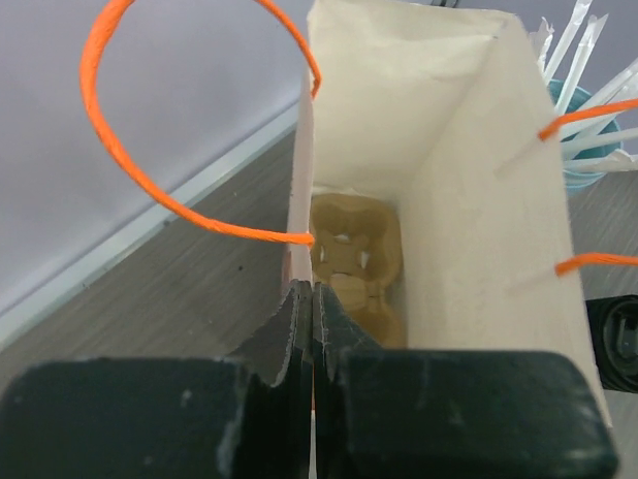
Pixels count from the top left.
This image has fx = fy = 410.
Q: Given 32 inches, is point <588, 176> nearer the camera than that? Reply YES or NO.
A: YES
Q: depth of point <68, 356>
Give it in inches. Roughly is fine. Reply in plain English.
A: Depth: 15 inches.
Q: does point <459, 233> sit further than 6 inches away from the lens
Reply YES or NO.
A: YES
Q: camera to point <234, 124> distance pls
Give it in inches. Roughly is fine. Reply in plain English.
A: 19 inches.
